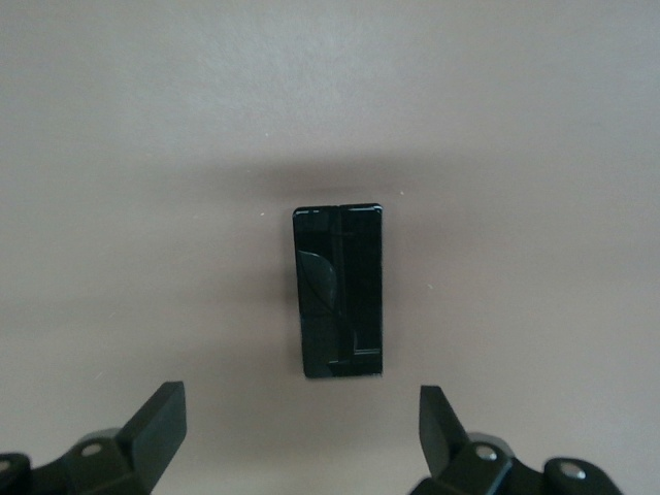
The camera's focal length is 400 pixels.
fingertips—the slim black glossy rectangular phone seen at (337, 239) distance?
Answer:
Measured from the fingertips, the slim black glossy rectangular phone seen at (337, 239) is 171 millimeters away.
